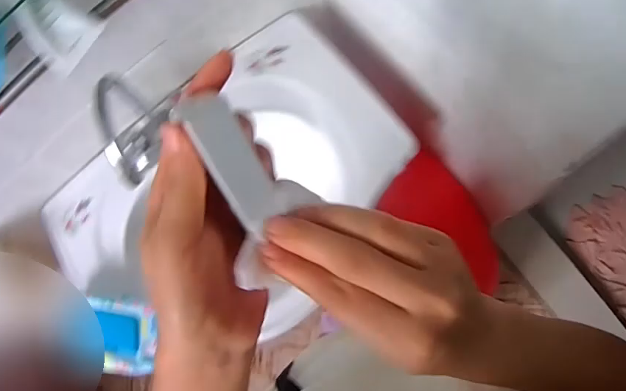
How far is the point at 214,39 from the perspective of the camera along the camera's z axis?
700 mm

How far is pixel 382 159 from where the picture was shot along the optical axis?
67.7 cm

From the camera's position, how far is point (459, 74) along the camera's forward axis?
0.58 metres

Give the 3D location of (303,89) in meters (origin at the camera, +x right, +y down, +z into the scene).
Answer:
(-0.017, -0.170, 0.718)

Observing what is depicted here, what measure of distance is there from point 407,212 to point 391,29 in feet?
1.00

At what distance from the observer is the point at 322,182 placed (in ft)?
2.33

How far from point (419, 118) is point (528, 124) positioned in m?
0.33

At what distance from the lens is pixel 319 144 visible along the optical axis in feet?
2.32

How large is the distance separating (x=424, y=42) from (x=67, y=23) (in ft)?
1.58

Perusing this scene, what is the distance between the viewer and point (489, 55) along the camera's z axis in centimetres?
48.0

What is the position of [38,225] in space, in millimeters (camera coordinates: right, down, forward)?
(-568, 78, 813)

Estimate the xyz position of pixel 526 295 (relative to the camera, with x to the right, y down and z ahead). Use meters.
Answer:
(0.685, 0.345, 1.338)

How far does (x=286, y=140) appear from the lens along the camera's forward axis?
0.72m

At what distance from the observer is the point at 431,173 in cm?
81.3

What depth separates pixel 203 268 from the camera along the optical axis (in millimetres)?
209
